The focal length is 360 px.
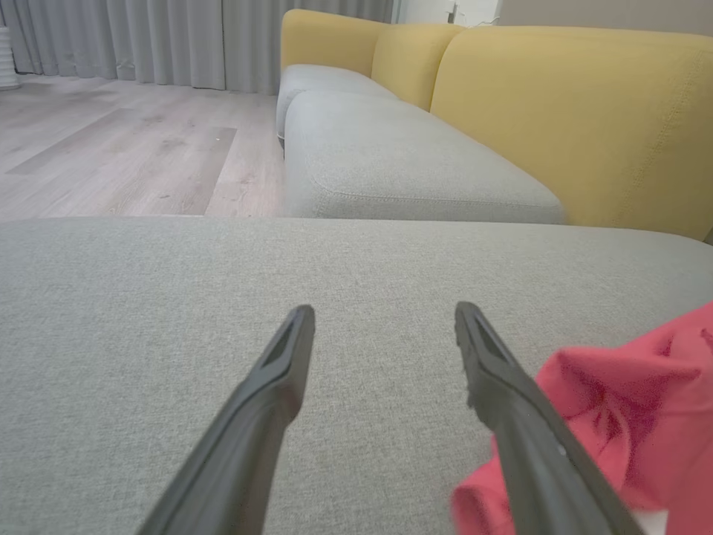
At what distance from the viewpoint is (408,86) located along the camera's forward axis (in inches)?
73.20

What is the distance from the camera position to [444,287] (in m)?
0.32

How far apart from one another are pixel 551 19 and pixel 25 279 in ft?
5.49

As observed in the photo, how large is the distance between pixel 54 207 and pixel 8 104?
1.74m

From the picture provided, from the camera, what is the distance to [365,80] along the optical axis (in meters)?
2.11

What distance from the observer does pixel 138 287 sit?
292 millimetres

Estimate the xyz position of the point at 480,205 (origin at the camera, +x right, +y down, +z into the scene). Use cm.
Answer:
(24.3, -12.2, 70.2)

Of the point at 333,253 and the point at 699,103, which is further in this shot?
the point at 699,103

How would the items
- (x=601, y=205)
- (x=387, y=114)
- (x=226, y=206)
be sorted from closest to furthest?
(x=601, y=205) < (x=387, y=114) < (x=226, y=206)

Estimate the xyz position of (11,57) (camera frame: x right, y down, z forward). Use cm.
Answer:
(-244.5, -149.1, 263.0)

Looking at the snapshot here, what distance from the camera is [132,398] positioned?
0.676 ft

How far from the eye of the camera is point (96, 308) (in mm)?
267

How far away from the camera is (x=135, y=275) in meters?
0.31

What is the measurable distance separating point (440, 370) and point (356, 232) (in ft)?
0.69

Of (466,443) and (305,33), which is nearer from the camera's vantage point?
(466,443)

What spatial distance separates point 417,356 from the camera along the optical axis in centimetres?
24.8

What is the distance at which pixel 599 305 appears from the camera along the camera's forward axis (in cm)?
32.0

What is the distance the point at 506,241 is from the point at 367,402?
0.30 meters

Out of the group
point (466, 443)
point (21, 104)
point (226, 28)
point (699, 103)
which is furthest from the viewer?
point (226, 28)

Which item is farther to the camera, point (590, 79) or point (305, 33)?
point (305, 33)

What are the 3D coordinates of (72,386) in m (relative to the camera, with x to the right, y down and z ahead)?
(-0.163, 0.068, 0.211)

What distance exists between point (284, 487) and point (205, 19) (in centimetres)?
391.8

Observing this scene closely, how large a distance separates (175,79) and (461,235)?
379.0cm
